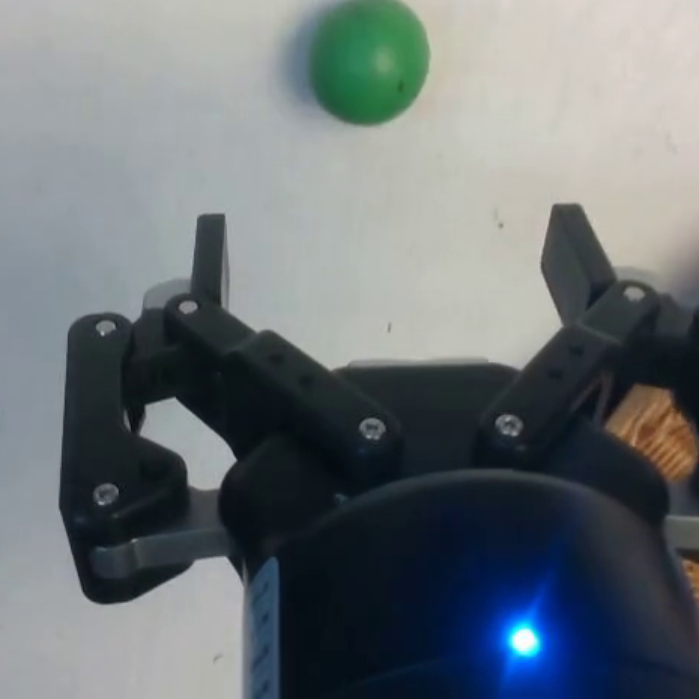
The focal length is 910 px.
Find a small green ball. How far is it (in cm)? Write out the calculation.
Location: (367, 57)
Endpoints: (322, 107), (407, 8)
Span in the image = √((407 − 322)² + (107 − 8)²) = 130 px
Real span ≈ 4.4 cm
Depth = focal length × real span / span in the image = 910 × 4.4 / 130 = 30.8 cm
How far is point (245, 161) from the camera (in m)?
0.374
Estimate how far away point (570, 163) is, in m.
0.379
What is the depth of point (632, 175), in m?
0.382
